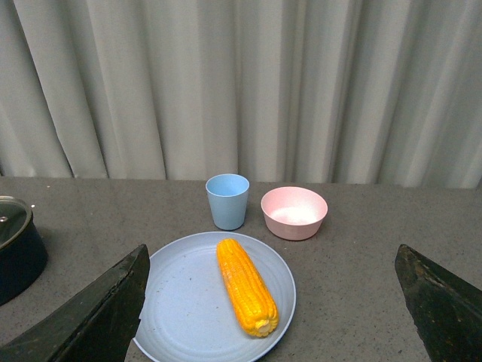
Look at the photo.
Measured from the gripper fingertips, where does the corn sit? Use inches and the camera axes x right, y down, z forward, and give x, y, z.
(0.3, 4.7, 10.2)
